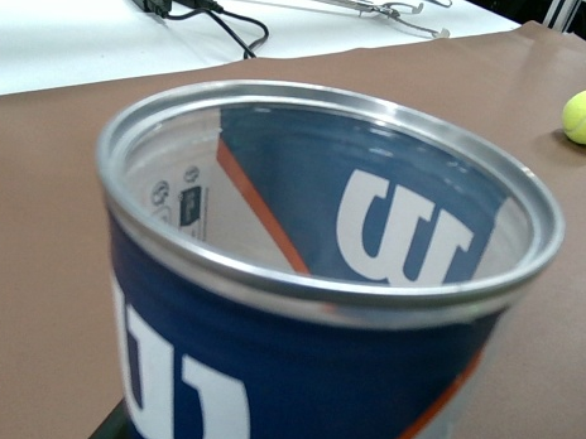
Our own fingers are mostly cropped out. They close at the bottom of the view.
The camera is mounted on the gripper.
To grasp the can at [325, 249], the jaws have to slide right.
